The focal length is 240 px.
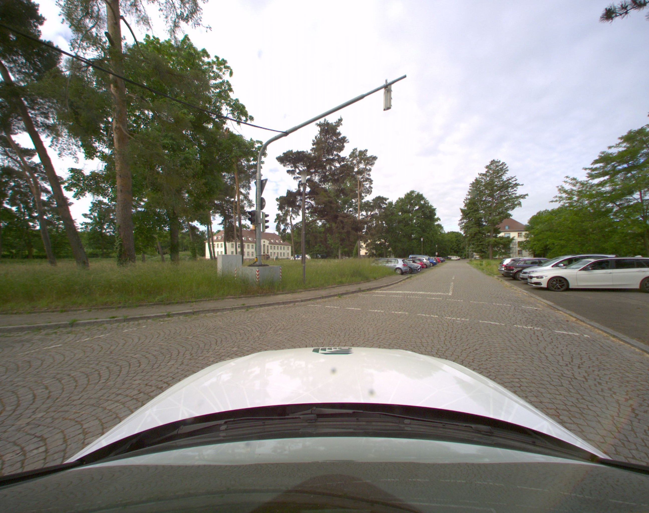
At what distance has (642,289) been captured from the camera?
9.68 metres

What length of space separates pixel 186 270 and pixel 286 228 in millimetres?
68721

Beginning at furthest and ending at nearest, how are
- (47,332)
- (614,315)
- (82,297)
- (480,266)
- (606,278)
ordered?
(480,266)
(606,278)
(82,297)
(614,315)
(47,332)

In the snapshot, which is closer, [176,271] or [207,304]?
[207,304]

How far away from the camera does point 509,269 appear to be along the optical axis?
52.4ft

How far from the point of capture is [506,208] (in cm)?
6744

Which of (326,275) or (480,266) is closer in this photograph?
(326,275)

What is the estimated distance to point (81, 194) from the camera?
17.1 m

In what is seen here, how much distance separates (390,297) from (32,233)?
4419 inches

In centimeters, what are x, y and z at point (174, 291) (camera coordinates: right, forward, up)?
(-545, 856, -128)

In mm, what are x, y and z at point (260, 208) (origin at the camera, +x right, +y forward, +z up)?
(-3044, 10782, 2063)

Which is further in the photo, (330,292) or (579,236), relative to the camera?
(579,236)

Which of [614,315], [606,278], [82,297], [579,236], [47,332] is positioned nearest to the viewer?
[47,332]

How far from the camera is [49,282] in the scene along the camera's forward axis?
780cm

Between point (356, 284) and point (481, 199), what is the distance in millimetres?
74742

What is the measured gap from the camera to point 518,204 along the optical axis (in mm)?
63701

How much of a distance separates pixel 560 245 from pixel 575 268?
959cm

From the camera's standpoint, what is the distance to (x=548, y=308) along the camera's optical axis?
760cm

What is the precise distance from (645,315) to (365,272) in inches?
425

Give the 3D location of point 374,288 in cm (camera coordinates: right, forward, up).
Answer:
(234, 1238, -166)

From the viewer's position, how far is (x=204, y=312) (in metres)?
7.22

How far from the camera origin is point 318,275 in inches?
485

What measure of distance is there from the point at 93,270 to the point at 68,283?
1674 mm
